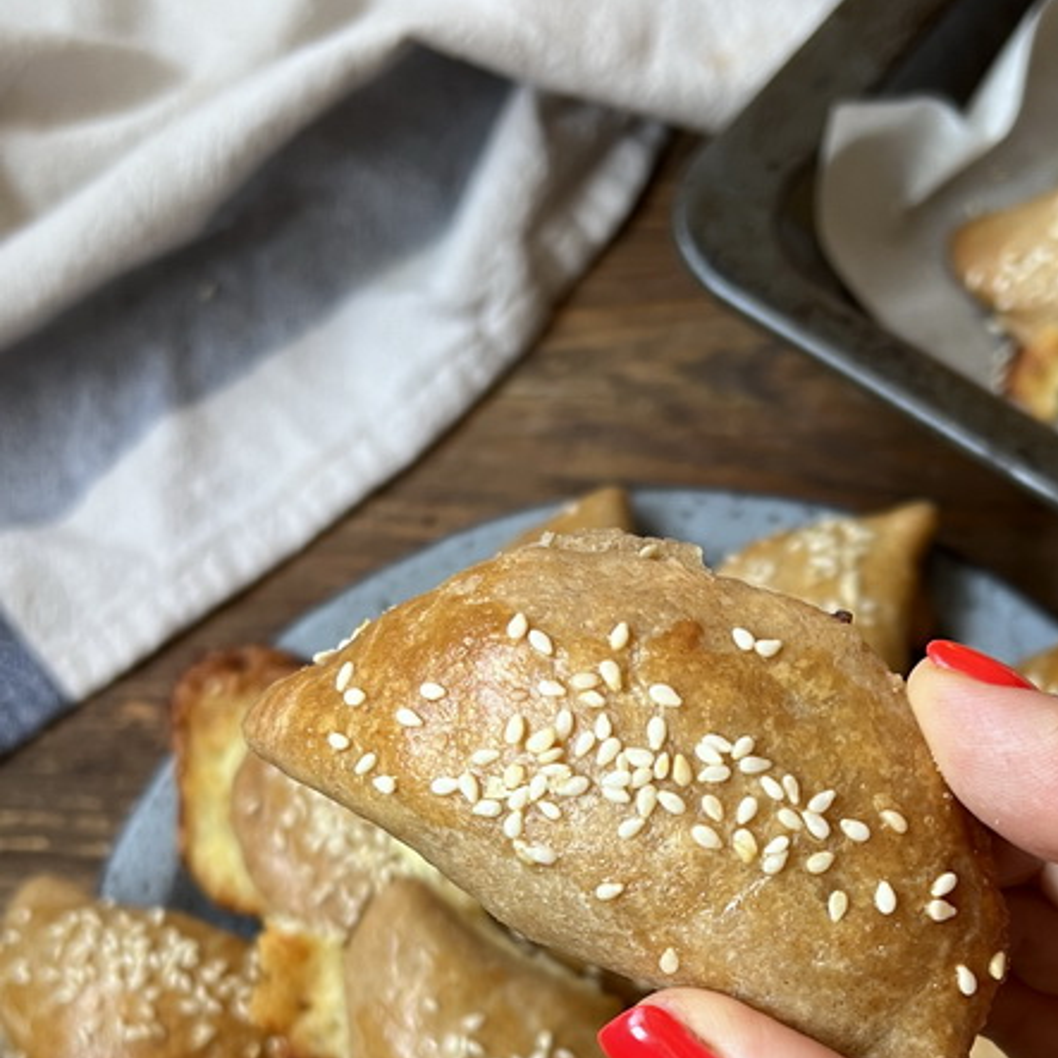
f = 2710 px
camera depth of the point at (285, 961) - 21 inches
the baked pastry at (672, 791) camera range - 14 inches
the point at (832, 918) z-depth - 14 inches
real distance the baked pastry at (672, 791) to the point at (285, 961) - 8 inches
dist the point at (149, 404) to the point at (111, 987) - 6 inches
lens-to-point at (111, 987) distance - 20 inches
